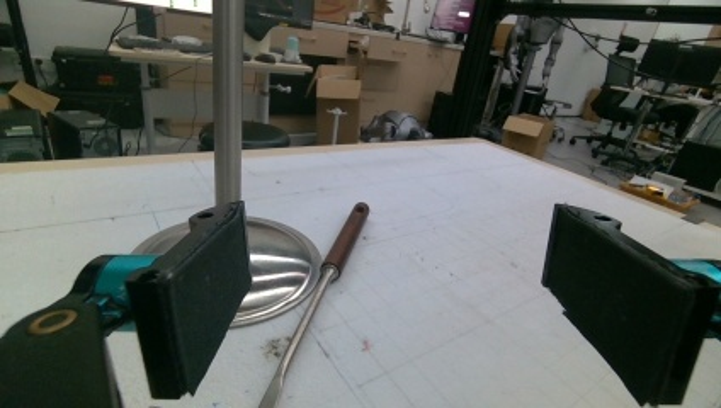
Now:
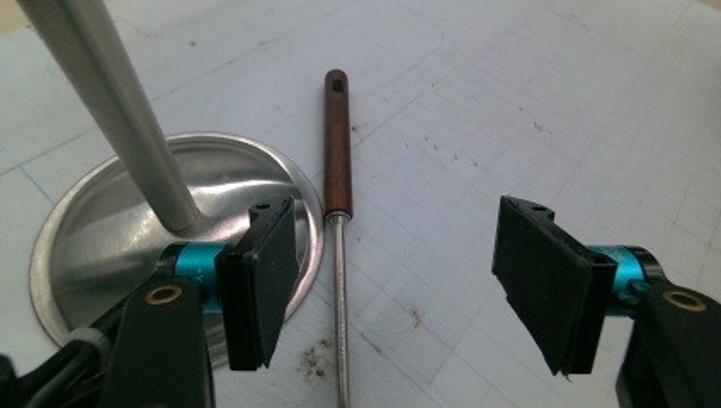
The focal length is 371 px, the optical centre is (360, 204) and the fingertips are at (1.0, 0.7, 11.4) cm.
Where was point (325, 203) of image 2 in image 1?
[324, 261]
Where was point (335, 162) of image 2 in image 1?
[341, 241]
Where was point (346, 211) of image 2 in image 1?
[336, 266]
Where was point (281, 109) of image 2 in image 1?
[318, 219]
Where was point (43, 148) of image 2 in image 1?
[170, 207]
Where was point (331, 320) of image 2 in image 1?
[299, 328]
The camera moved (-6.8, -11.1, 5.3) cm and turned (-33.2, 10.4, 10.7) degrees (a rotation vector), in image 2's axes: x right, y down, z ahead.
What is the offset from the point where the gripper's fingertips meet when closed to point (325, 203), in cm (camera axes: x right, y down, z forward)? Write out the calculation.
Match in image 1: (324, 261)
Lens distortion: small
With the camera's turn undone = (324, 261) rotated by (33.2, -10.4, -10.7) degrees = (237, 48)
Parallax in y = 48 - 203 = -155 px
Pixels from centre = 48 - 204 = -156 px
Depth = (focal length × move down - pixels from centre × move ahead) / parallax = (371 × (-11.1) - (-156) × 5.3) / (-155) = (-4118.1 - (-826.8)) / (-155) = -3291.3 / (-155) = 21.2 cm
Right of the camera = (x - centre x) × depth / focal length = (325 - 360) × 21.2 / 371 = -2.0 cm
Down from the camera = (y - centre y) × depth / focal length = (203 - 204) × 21.2 / 371 = -0.1 cm
Offset = (right, down, depth) - fingertips = (-2.0, -0.1, 21.2) - (1.0, 0.7, 11.4) = (-3.0, -0.8, 9.8) cm
Between the fingers? no
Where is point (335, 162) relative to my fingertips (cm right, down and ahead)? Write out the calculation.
Match in image 1: (341, 241)
Lens distortion: small
With the camera's turn undone = (341, 241) rotated by (33.2, -10.4, -10.7) degrees = (250, 20)
Parallax in y = 20 - 162 = -142 px
Pixels from centre = 20 - 204 = -184 px
Depth = (focal length × move down - pixels from centre × move ahead) / parallax = (371 × (-11.1) - (-184) × 5.3) / (-142) = (-4118.1 - (-975.2)) / (-142) = -3142.9 / (-142) = 22.1 cm
Right of the camera = (x - centre x) × depth / focal length = (335 - 360) × 22.1 / 371 = -1.5 cm
Down from the camera = (y - centre y) × depth / focal length = (162 - 204) × 22.1 / 371 = -2.5 cm
Offset = (right, down, depth) - fingertips = (-1.5, -2.5, 22.1) - (1.0, 0.7, 11.4) = (-2.5, -3.2, 10.7) cm
Between the fingers? no
